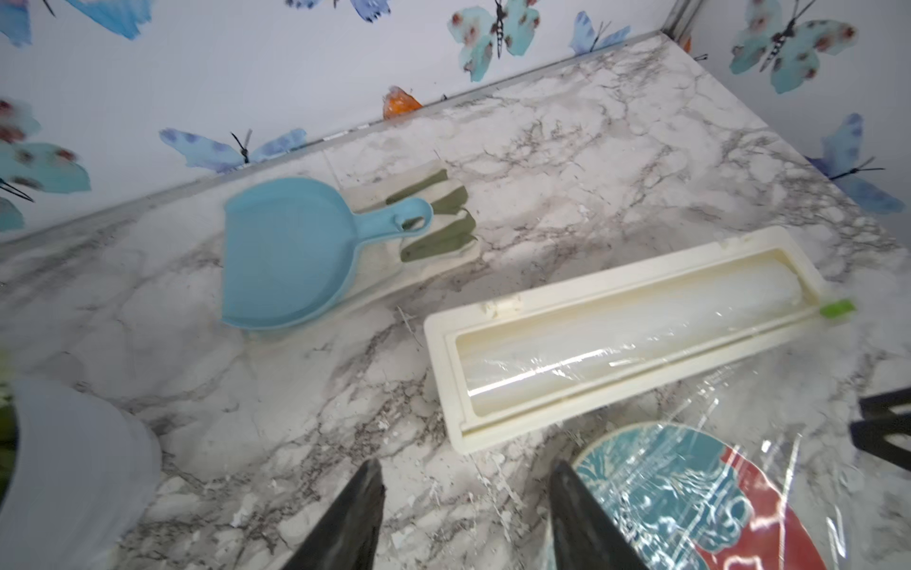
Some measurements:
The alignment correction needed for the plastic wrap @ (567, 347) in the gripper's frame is 8.1cm right and 5.6cm down.
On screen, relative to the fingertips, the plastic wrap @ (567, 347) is higher.
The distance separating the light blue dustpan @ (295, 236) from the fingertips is 30.4cm.
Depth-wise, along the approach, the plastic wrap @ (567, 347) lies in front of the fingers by 13.3cm.
